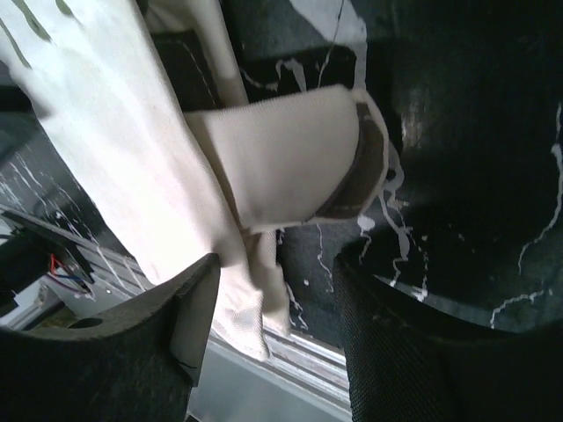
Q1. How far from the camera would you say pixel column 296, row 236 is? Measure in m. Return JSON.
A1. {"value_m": 0.158}

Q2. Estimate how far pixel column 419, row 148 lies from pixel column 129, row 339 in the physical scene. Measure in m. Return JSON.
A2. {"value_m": 0.089}

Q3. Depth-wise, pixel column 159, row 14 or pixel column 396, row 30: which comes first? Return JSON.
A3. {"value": "pixel column 396, row 30"}

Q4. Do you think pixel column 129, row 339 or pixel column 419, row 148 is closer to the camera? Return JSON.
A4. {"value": "pixel column 129, row 339"}

